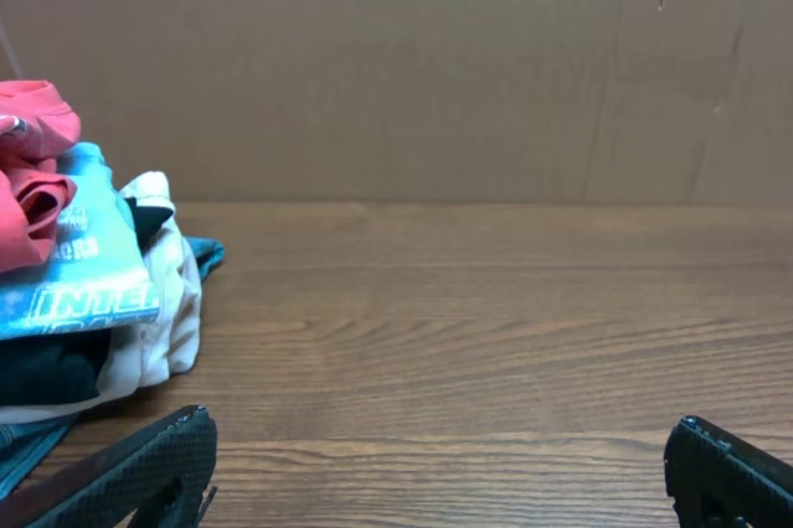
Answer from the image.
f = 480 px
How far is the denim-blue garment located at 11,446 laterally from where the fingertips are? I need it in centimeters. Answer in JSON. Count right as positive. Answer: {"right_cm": -23.7}
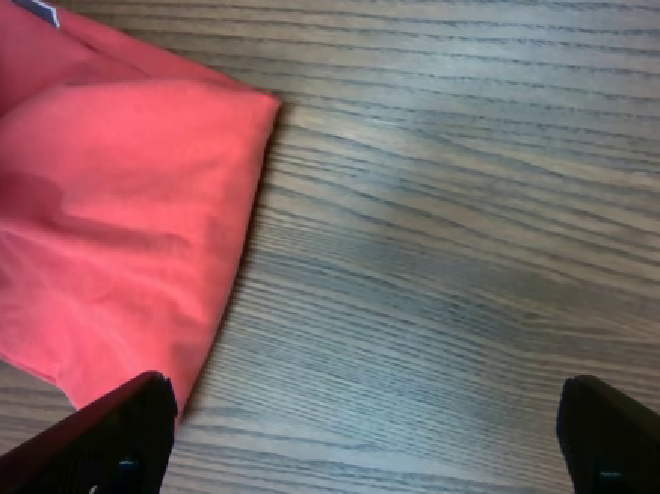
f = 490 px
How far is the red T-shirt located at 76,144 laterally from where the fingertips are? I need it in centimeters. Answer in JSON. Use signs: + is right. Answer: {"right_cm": -14.1}
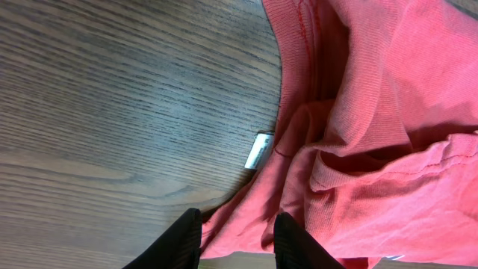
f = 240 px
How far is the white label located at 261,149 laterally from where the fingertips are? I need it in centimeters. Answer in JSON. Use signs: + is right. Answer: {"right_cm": 1.5}
